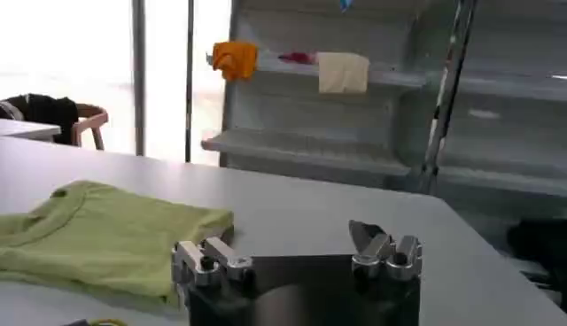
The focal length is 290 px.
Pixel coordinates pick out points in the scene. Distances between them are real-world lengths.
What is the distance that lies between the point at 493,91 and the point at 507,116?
12.66 inches

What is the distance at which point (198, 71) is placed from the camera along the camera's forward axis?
1.810 m

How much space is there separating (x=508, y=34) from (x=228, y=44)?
3.892ft

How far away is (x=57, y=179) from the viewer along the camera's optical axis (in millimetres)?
557

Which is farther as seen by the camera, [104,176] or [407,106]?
[407,106]

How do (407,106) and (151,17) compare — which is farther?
(151,17)

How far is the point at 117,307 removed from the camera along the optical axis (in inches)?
10.80

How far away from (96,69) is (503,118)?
2405 mm

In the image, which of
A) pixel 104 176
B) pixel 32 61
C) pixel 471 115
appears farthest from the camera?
pixel 32 61

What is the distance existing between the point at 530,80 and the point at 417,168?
585mm

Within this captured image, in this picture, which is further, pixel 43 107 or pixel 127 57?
pixel 127 57

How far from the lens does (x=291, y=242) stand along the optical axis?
0.427 meters

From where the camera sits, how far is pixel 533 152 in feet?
4.533

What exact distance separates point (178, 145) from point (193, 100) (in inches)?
13.04

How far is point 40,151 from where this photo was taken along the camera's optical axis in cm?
71.8

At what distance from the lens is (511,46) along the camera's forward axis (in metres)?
1.246

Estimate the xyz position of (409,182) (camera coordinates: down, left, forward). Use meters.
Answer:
(0.060, -0.517, 1.231)

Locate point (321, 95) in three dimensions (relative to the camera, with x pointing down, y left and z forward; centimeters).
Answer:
(-38.3, -17.9, 153.3)

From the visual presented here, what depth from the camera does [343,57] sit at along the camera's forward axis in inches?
45.22

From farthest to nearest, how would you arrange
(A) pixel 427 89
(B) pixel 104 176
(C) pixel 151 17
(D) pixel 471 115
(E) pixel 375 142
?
1. (C) pixel 151 17
2. (E) pixel 375 142
3. (D) pixel 471 115
4. (A) pixel 427 89
5. (B) pixel 104 176

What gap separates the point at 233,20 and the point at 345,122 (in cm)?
80.0

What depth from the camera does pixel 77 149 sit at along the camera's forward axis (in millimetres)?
758

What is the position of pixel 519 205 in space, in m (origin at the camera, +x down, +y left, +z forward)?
(0.170, -1.091, 1.361)
